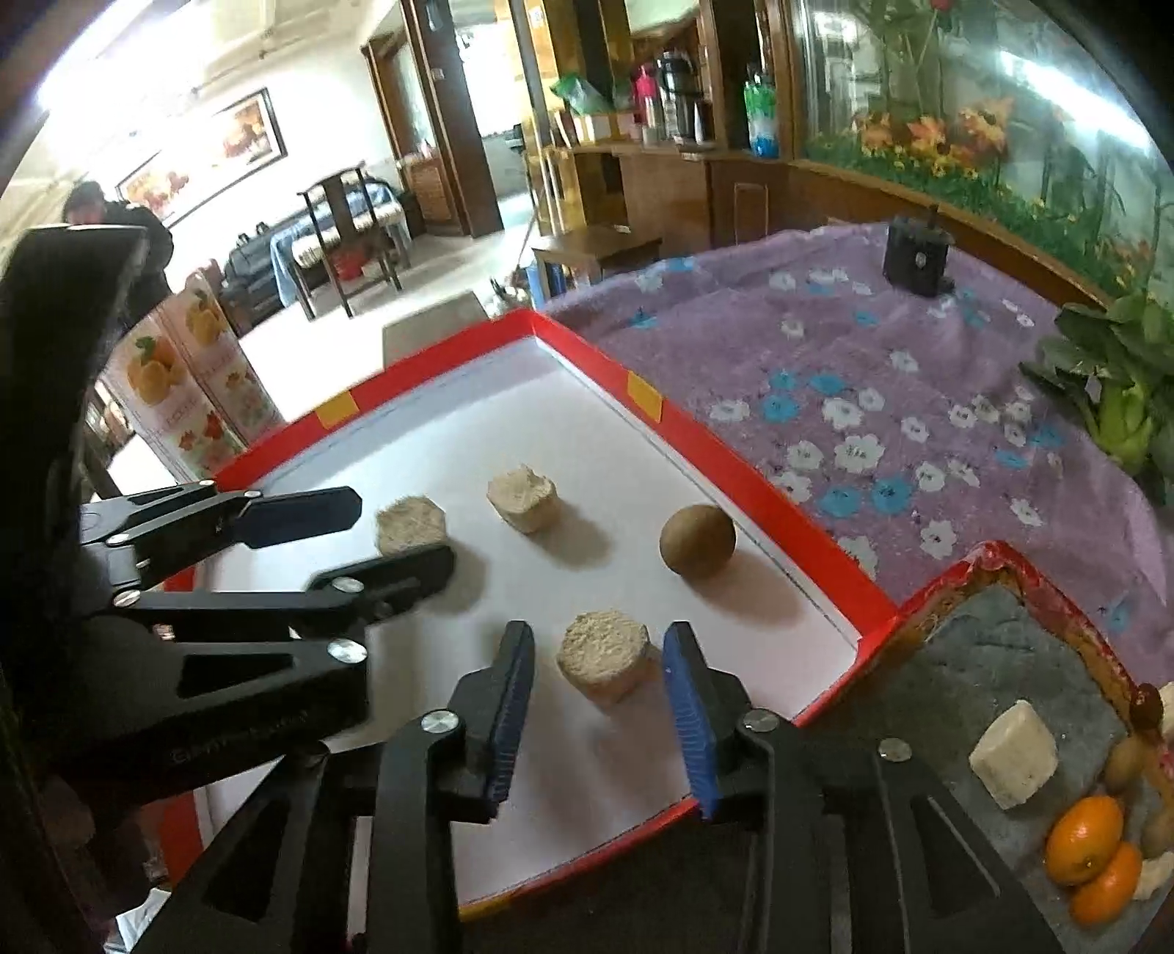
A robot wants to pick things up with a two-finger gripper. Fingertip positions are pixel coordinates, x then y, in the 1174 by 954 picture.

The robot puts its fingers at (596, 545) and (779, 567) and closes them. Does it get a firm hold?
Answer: No

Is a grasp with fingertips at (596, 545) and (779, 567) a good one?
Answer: No

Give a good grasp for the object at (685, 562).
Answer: [[677, 487], [724, 636]]

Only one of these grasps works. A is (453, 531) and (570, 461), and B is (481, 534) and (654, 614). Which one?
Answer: A

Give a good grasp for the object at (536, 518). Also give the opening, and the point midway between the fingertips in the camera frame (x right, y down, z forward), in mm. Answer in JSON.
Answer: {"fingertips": [[481, 539], [565, 478]], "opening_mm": 43, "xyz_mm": [-27, -5, 177]}

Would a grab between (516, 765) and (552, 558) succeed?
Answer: No

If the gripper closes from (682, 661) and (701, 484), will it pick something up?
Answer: No

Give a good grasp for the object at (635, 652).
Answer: [[528, 682], [682, 638]]

